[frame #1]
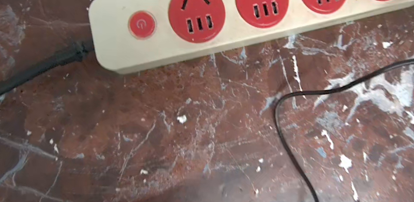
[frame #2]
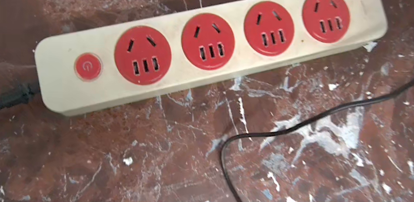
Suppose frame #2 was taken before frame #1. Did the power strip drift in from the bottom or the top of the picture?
The bottom
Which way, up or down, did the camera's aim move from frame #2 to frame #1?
Down
